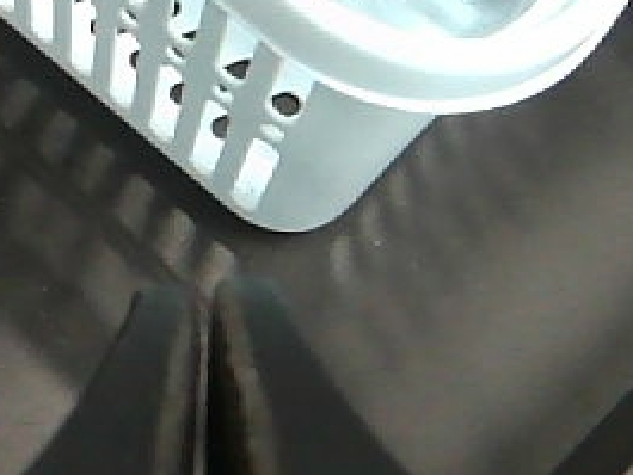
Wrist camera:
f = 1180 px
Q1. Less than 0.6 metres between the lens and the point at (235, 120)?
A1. yes

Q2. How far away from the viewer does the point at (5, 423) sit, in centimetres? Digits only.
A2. 32.8

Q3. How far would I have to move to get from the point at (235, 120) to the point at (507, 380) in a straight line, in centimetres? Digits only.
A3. 12.4

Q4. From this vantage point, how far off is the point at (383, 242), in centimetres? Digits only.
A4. 38.1

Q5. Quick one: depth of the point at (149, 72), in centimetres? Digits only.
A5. 31.8

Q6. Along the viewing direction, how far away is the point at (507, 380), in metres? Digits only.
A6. 0.371

